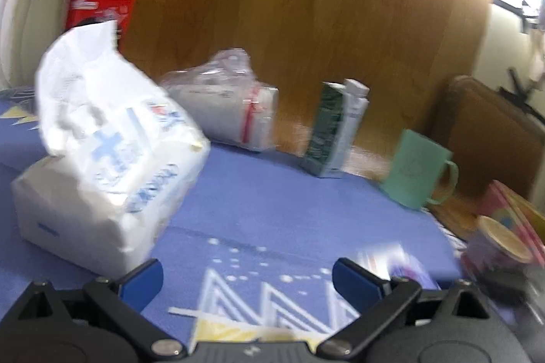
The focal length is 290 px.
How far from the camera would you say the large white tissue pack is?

Maybe 13.2 cm.

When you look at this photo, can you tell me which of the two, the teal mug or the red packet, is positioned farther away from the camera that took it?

The teal mug, I'd say.

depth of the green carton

33.8 cm.

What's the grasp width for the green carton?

The green carton: about 5.7 cm.

